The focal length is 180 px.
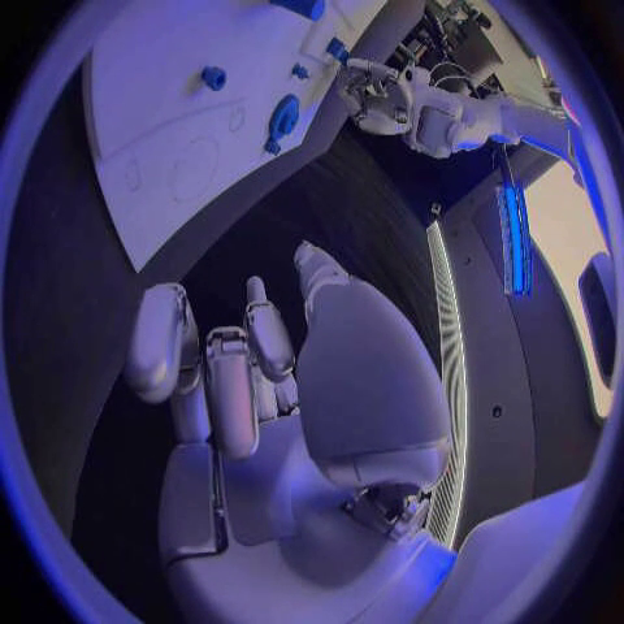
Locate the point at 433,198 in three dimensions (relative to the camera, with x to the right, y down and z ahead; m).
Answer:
(1.985, -1.426, 2.128)

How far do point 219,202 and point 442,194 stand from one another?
322.6 centimetres

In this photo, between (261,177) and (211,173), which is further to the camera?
(261,177)

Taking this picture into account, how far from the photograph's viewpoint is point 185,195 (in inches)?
5.71

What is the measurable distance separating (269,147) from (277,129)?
0.028 meters

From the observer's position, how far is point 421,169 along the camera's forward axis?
2.030 metres

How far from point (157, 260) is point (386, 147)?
3022 millimetres

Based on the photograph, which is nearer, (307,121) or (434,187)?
(307,121)

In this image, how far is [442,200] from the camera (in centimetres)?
210.2

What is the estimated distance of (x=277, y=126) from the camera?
19.3cm

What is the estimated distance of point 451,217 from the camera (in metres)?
2.063

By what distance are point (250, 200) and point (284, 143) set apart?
0.118 meters

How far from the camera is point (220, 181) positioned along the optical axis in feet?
0.616

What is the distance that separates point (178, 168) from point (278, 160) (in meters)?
0.263

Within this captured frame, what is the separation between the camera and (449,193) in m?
2.025

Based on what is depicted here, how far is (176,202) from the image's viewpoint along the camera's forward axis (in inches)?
5.43

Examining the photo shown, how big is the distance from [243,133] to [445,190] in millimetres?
3239

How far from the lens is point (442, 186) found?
6.636 feet

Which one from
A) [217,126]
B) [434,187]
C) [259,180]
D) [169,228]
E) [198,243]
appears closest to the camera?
[217,126]

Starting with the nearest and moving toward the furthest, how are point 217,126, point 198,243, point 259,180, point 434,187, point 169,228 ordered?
point 217,126, point 169,228, point 198,243, point 259,180, point 434,187

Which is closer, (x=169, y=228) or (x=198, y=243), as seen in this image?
(x=169, y=228)

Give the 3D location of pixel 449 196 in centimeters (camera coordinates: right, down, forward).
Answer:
(227.5, -147.1, 204.8)

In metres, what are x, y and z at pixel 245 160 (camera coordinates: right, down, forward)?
(-0.088, -0.172, 0.206)
